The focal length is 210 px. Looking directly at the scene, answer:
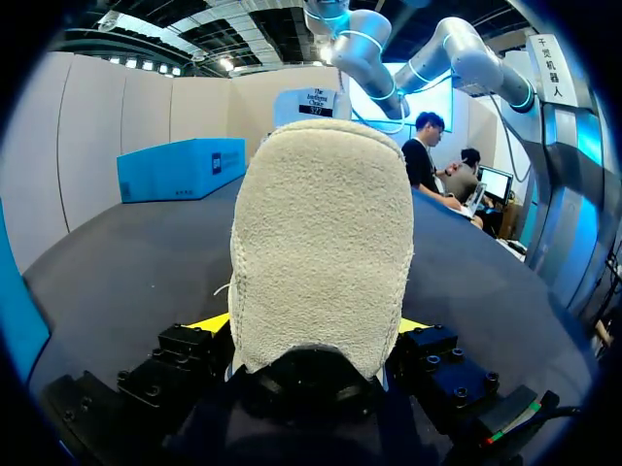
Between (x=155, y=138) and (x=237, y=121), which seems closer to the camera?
(x=155, y=138)

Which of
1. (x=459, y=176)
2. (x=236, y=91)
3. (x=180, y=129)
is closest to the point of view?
(x=459, y=176)

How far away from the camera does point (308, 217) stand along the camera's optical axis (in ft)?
0.19

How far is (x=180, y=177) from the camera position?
389mm

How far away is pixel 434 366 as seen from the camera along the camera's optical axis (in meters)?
0.05

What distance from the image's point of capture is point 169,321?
123mm

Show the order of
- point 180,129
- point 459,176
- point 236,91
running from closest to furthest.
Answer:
point 459,176
point 180,129
point 236,91

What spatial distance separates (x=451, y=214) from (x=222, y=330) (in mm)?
537

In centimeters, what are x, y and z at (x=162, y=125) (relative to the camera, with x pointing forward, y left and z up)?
(170.5, 173.5, 133.3)

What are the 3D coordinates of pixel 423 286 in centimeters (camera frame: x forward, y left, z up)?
(18.0, -11.5, -4.9)

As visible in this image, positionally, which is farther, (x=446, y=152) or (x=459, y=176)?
(x=446, y=152)

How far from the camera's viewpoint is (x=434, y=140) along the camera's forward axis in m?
1.19

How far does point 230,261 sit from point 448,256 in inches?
10.94

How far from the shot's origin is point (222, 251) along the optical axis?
0.22 meters

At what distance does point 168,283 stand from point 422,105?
2.02 meters

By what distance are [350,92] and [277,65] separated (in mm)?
2119

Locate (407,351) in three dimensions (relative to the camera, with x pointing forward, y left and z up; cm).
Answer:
(6.5, -3.9, -4.5)

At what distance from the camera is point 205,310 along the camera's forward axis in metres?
0.14

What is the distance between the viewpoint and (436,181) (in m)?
1.37

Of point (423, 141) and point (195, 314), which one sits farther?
point (423, 141)

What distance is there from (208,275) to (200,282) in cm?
1.3

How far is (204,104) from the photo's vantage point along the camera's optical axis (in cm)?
197.9

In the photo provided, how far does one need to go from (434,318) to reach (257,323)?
0.15 metres
